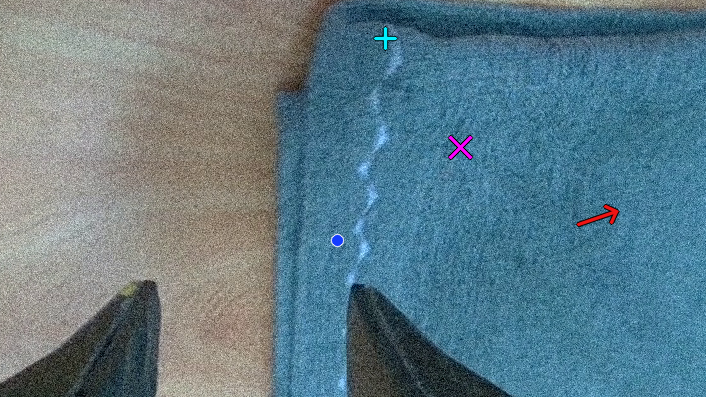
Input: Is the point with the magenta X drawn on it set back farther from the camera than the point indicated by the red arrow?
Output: no
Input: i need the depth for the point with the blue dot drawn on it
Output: The point with the blue dot drawn on it lies at roughly 0.255 m from the camera.
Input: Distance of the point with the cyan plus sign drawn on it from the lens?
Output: Along the camera's viewing axis, the point with the cyan plus sign drawn on it is 0.227 m out.
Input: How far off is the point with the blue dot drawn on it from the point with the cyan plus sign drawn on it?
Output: Measured point to point, the point with the cyan plus sign drawn on it and the point with the blue dot drawn on it are 0.065 m apart.
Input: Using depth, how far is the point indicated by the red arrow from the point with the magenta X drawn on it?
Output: The 3D distance between the point indicated by the red arrow and the point with the magenta X drawn on it comes to 0.081 m.
